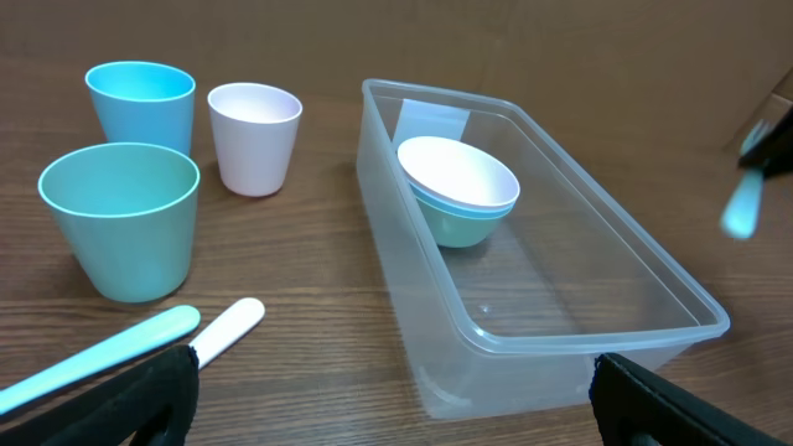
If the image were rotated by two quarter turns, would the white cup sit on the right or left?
right
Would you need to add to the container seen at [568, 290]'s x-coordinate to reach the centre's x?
no
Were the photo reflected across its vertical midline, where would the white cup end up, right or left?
right
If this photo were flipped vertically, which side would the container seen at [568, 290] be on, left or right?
right
